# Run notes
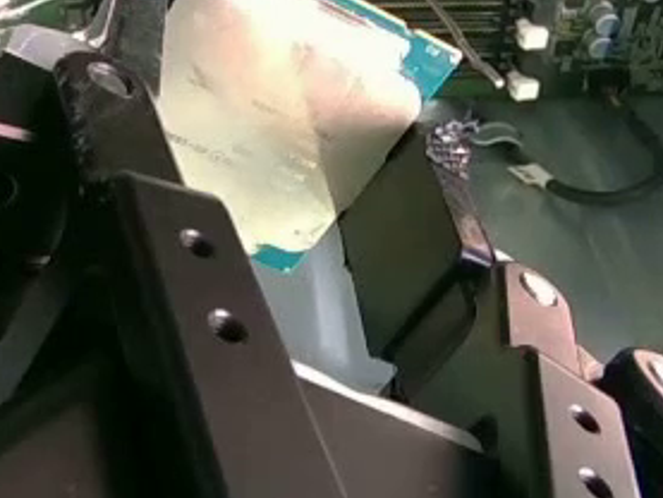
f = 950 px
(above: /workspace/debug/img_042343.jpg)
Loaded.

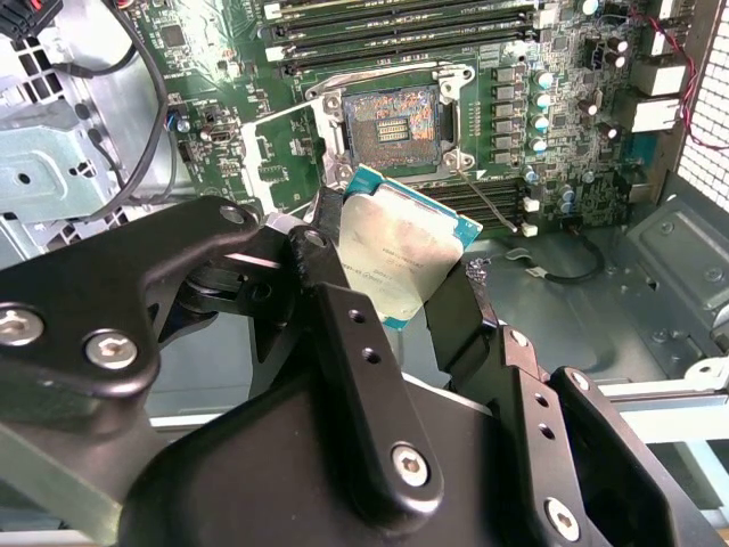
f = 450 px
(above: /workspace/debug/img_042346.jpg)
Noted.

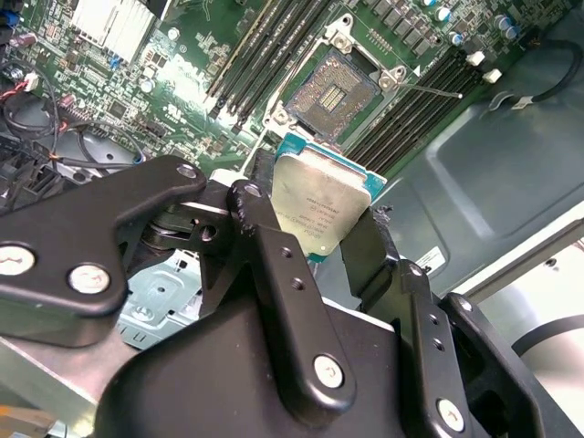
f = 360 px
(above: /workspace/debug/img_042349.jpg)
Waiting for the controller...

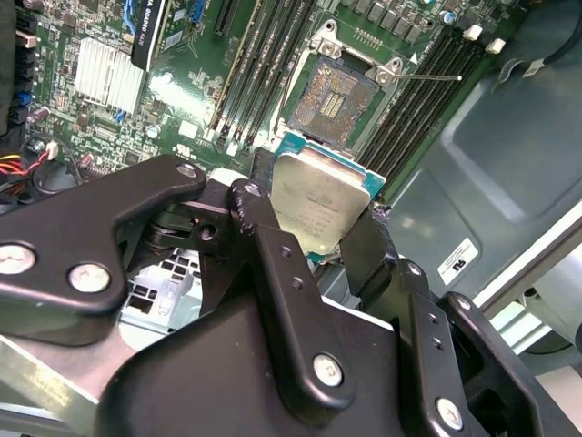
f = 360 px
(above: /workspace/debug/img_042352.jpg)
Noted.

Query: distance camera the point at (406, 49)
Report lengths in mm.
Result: 258
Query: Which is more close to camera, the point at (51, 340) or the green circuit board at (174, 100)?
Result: point at (51, 340)
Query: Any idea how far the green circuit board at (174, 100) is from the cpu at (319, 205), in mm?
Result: 186
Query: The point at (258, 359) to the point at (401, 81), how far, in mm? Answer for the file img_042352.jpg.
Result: 258
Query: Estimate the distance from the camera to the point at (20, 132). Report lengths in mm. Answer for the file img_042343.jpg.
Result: 105
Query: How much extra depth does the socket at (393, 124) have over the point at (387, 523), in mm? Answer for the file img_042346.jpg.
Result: 227
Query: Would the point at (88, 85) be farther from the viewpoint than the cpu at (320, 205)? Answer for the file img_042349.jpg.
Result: Yes.
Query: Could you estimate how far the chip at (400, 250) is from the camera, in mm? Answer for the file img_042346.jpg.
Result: 145
